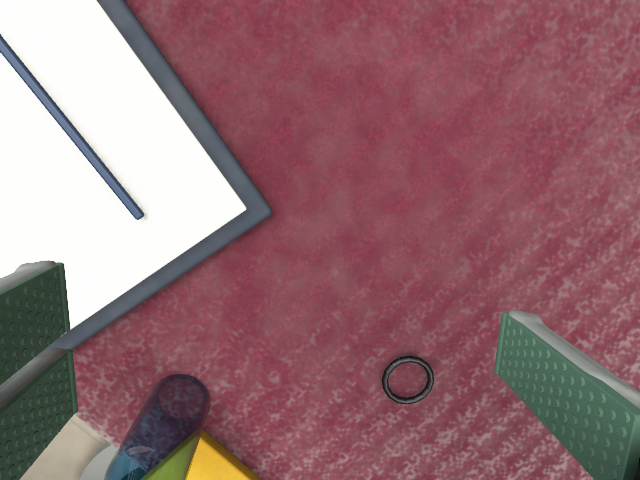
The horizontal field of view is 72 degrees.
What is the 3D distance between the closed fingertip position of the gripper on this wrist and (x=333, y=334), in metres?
0.350

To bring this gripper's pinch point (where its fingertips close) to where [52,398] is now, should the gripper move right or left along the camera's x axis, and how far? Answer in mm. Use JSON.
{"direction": "left", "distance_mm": 82}

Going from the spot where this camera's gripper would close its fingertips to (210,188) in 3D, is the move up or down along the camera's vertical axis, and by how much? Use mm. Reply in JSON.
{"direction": "up", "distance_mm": 92}

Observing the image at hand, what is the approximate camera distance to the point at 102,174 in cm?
43.4

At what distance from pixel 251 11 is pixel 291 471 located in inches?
20.81

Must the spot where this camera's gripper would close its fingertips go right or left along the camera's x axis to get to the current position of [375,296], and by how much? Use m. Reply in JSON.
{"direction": "right", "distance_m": 0.075}

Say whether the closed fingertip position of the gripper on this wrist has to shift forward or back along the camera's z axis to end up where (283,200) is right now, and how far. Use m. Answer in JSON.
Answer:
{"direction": "forward", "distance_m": 0.304}

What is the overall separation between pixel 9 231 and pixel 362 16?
419 mm

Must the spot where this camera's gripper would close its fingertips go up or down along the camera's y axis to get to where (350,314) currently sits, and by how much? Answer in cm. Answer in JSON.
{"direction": "down", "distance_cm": 4.7}

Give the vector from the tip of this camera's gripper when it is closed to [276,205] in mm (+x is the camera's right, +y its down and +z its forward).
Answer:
(-36, -76, 304)

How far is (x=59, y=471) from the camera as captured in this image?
1377 millimetres

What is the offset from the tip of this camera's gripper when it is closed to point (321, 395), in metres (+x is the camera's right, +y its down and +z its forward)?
(0.013, 0.148, 0.358)

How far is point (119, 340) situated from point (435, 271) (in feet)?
1.208

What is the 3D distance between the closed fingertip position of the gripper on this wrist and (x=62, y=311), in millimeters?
84

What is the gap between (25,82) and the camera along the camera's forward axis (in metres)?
0.413

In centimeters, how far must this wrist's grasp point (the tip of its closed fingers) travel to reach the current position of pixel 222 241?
31.4

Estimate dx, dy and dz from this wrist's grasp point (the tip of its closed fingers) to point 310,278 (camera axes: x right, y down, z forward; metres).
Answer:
(0.000, 0.004, 0.325)

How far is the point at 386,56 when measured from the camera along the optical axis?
448 mm

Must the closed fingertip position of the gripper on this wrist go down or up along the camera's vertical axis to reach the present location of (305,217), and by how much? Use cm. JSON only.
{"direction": "up", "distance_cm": 6.4}

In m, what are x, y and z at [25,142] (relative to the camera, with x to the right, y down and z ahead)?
(-0.289, -0.096, 0.431)
